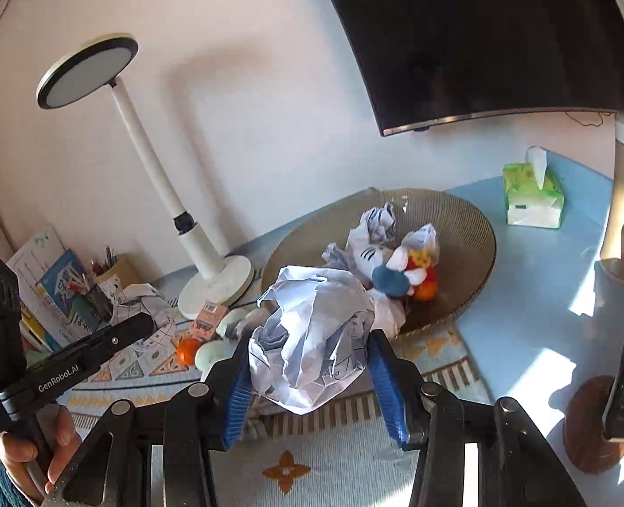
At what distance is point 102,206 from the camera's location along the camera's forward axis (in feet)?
1.558

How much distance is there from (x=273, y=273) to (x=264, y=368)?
0.235 m

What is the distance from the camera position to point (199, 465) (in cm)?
4.5

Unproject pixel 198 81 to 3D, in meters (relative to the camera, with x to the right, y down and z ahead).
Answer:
(-0.193, -0.297, 0.373)

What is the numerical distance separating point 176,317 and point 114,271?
0.646 feet

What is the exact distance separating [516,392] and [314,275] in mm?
210

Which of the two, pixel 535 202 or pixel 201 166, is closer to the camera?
pixel 535 202

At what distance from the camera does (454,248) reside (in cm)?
30.1

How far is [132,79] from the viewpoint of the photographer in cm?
34.9

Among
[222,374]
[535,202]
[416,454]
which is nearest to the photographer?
[222,374]

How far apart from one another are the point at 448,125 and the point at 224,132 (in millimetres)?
402

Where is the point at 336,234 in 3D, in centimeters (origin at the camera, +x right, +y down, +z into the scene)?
(3.6, -2.8, 39.9)

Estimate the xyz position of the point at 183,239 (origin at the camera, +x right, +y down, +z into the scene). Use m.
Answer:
(-0.222, -0.027, 0.436)

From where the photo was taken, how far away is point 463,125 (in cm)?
42.0

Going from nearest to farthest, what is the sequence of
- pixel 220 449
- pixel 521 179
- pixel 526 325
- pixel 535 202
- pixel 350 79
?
pixel 220 449 → pixel 526 325 → pixel 535 202 → pixel 521 179 → pixel 350 79

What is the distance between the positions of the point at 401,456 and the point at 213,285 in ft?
1.288

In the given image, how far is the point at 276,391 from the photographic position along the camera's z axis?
0.096 m

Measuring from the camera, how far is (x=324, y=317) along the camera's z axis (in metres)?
0.098

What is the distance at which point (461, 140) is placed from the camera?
435mm

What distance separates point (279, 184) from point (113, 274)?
1.316 feet

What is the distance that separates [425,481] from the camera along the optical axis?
40 mm

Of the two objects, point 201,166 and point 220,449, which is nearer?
point 220,449

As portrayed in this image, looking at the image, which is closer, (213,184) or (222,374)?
(222,374)
